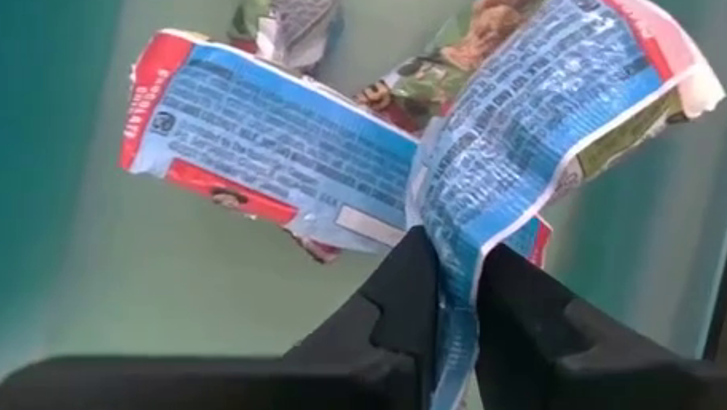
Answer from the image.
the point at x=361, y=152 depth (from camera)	5 in
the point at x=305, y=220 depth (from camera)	5 in
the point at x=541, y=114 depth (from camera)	3 in
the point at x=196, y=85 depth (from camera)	4 in
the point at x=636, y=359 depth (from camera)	2 in
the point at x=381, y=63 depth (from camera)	7 in
